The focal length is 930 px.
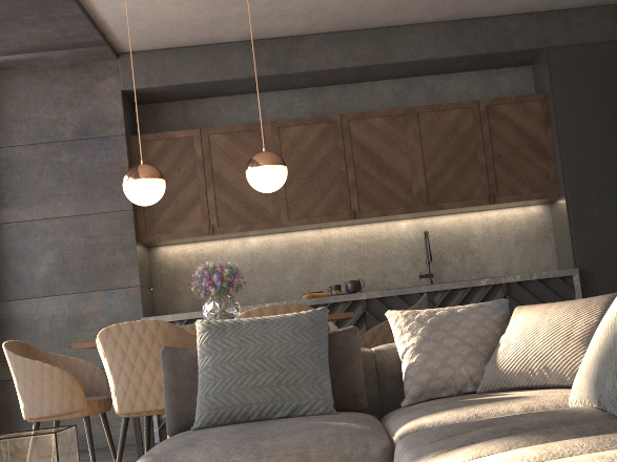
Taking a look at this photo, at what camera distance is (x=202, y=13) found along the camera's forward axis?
6778mm

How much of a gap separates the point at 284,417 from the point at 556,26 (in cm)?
515

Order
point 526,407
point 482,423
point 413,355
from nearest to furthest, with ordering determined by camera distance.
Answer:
point 482,423, point 526,407, point 413,355

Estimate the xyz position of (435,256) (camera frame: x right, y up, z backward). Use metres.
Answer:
(1.07, -0.22, -7.74)

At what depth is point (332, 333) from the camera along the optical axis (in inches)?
144

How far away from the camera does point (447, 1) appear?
7.02 metres

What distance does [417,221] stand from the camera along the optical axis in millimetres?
7773

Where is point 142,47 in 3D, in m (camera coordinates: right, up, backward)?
(-1.29, 1.43, -7.41)

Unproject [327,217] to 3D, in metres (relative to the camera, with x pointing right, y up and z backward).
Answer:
(0.15, 0.10, -7.44)

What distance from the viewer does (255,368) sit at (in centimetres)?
342

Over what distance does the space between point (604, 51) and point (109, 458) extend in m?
4.90

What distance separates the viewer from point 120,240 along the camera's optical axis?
7.31 metres

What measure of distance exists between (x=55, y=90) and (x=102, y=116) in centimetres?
42

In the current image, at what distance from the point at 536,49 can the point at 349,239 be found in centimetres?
217

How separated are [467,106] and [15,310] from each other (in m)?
3.90

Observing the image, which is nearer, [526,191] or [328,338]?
[328,338]

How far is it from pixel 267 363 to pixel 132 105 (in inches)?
193

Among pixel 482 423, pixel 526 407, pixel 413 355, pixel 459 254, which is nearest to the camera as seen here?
pixel 482 423

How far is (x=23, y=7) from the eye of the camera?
20.5 ft

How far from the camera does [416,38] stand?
745 cm

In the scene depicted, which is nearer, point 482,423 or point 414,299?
point 482,423

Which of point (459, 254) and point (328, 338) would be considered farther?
point (459, 254)

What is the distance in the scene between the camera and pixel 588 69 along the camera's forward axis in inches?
290
